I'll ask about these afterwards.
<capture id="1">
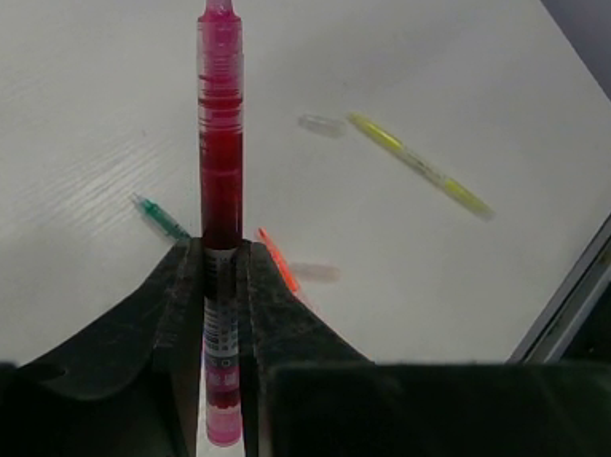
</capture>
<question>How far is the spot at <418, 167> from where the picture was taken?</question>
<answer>Roughly 48.4 centimetres.</answer>
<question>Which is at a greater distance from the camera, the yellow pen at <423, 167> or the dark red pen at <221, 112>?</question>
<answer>The yellow pen.</answer>
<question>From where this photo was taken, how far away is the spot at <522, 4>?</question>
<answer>Roughly 61.5 centimetres.</answer>
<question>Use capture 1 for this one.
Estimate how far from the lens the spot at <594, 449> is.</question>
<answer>Roughly 3.4 centimetres.</answer>
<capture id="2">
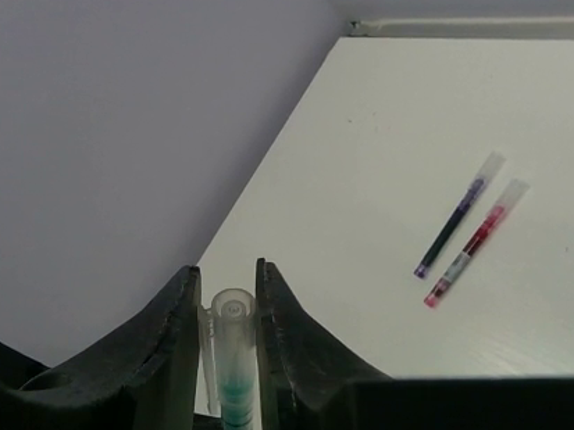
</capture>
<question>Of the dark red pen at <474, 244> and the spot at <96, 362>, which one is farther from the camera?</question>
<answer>The dark red pen at <474, 244>.</answer>
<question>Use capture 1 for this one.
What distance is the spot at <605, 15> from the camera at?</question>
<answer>Roughly 65.7 centimetres.</answer>
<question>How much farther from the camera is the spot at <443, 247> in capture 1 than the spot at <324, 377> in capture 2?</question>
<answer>40.2 centimetres.</answer>
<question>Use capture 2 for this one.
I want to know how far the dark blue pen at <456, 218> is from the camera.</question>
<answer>Roughly 53.4 centimetres.</answer>
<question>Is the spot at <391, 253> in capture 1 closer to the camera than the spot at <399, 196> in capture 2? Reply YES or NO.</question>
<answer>YES.</answer>
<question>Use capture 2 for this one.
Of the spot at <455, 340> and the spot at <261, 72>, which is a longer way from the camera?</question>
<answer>The spot at <261, 72>.</answer>
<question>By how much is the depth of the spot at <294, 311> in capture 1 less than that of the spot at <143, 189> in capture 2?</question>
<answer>65.4 centimetres.</answer>
